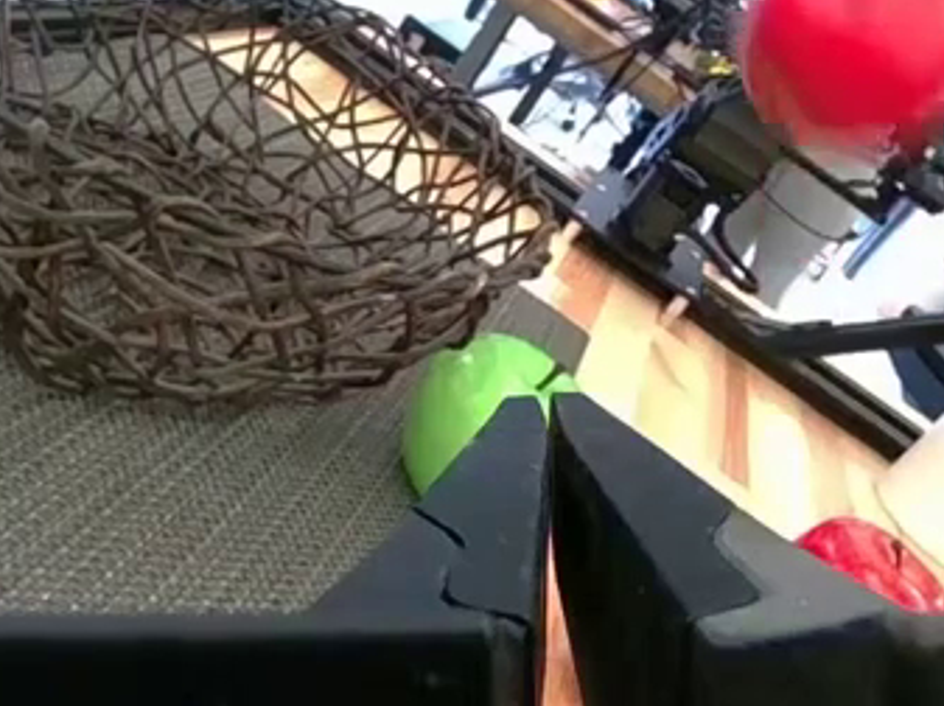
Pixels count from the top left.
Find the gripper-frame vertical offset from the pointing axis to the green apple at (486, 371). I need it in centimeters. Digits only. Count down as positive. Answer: +10.3
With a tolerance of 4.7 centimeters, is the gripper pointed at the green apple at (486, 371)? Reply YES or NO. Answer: NO.
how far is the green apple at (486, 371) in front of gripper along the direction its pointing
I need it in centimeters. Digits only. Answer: 23.2
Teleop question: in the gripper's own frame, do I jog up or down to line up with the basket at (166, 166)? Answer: down
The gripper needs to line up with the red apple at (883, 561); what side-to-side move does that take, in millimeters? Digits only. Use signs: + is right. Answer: +182
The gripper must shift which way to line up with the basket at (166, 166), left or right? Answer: left
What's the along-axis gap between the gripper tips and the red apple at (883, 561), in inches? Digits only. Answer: 9.7
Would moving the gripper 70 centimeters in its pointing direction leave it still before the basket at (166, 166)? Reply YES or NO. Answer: NO.
